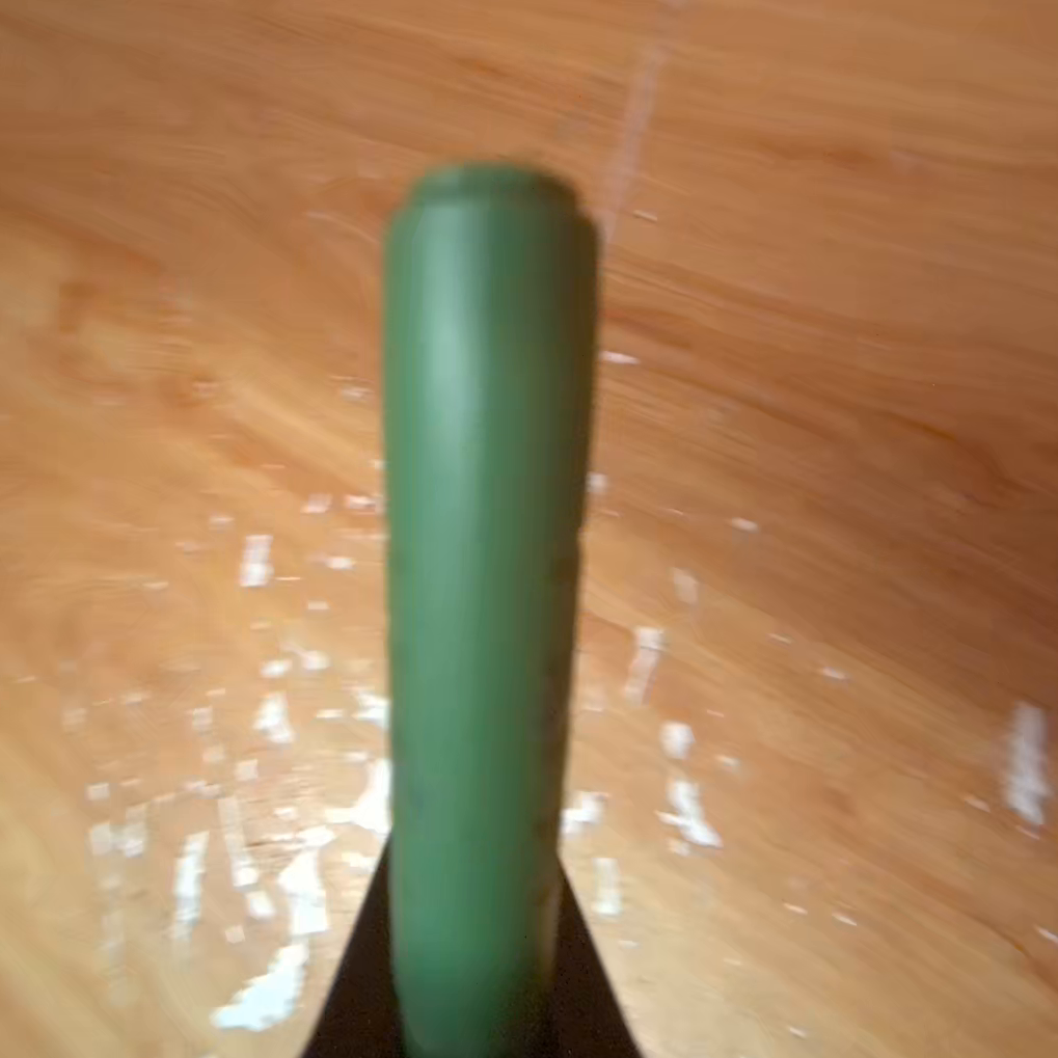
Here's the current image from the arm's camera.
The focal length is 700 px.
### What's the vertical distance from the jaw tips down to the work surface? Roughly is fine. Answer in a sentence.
I'd estimate 14 cm.

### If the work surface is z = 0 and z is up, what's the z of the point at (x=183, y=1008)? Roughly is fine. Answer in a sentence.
It's 0 cm up.

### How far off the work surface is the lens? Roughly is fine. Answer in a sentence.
It's 24 cm up.

